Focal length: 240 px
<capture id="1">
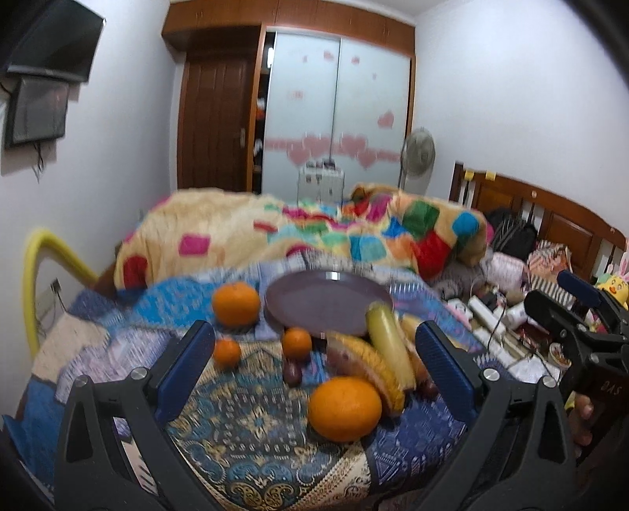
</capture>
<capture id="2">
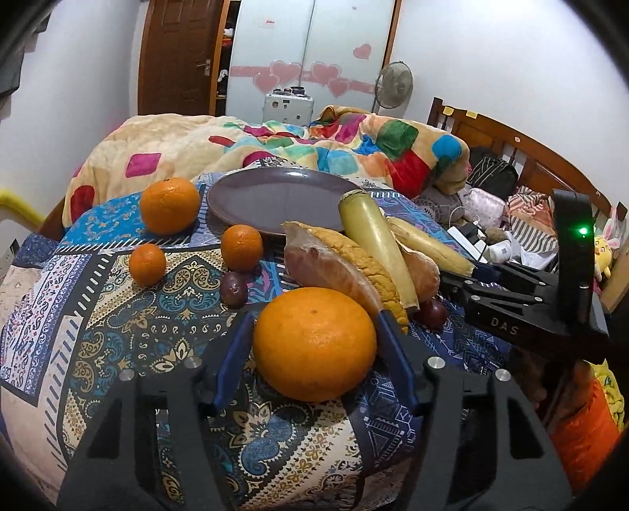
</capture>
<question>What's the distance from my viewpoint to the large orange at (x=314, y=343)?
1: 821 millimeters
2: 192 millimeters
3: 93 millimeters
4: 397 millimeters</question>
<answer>3: 93 millimeters</answer>
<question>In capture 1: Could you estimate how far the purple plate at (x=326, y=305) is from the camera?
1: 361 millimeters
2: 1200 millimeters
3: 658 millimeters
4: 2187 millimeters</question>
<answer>1: 361 millimeters</answer>
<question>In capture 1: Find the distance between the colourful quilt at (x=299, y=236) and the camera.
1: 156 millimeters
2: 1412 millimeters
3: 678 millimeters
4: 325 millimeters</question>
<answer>3: 678 millimeters</answer>
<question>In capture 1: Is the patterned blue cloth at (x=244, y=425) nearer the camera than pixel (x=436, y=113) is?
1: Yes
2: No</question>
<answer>1: Yes</answer>
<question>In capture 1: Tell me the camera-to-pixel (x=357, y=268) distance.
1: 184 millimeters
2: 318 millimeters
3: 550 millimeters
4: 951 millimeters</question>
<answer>3: 550 millimeters</answer>
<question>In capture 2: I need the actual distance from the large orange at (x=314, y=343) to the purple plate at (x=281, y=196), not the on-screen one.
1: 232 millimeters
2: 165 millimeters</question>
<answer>1: 232 millimeters</answer>
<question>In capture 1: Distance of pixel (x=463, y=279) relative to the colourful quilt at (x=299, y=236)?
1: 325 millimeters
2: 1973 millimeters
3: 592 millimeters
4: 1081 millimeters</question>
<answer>3: 592 millimeters</answer>
